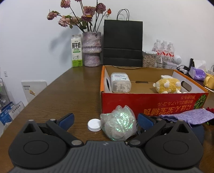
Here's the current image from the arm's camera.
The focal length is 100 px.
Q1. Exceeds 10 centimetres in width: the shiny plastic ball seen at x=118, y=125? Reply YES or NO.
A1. NO

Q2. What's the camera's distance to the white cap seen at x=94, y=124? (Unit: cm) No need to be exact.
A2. around 19 centimetres

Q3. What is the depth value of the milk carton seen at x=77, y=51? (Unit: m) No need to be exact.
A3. around 0.63 metres

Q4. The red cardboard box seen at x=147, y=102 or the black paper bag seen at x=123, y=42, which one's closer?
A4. the red cardboard box

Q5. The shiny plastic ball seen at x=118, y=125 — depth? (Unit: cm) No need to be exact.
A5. around 15 centimetres

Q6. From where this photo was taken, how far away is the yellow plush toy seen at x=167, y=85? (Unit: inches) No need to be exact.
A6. around 11 inches

